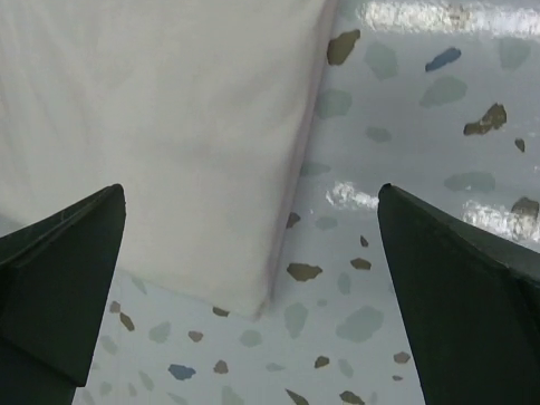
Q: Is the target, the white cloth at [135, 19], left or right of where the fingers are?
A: left
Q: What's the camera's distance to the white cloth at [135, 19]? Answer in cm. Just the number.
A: 24.9
